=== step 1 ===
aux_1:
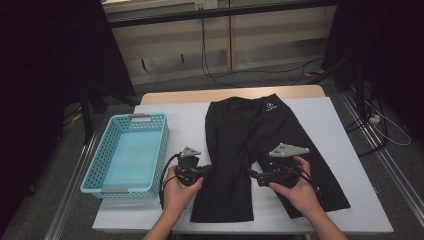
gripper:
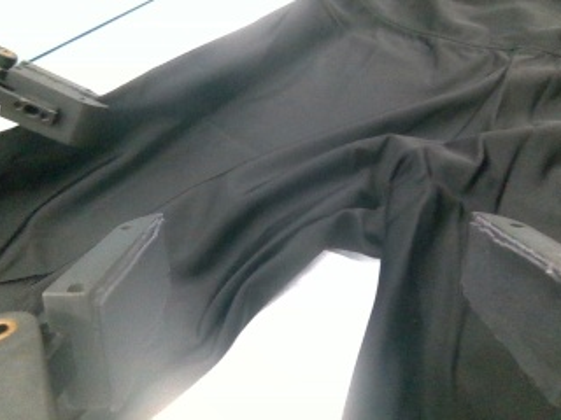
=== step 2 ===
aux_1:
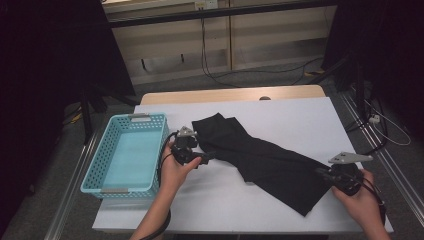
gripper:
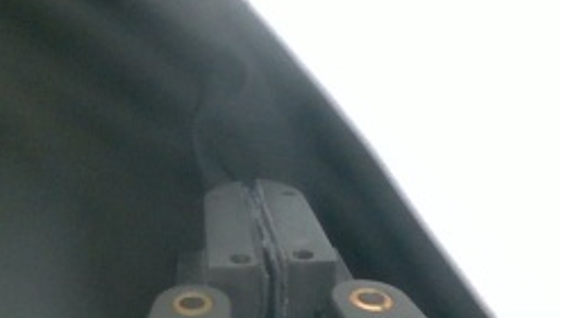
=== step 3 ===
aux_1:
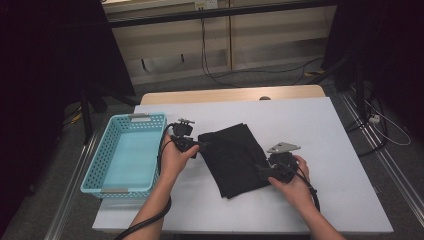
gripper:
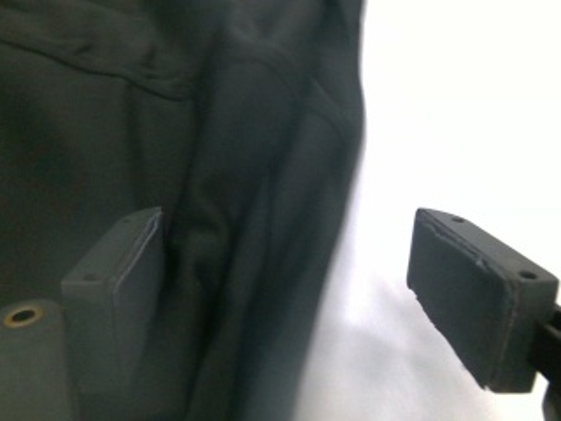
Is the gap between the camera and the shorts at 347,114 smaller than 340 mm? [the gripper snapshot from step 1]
yep
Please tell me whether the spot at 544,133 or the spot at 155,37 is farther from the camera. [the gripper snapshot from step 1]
The spot at 155,37 is further.
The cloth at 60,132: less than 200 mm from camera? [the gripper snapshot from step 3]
yep
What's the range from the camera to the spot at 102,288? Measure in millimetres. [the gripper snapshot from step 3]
I'd estimate 64 mm.
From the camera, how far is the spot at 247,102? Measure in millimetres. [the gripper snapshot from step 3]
Its depth is about 143 mm.
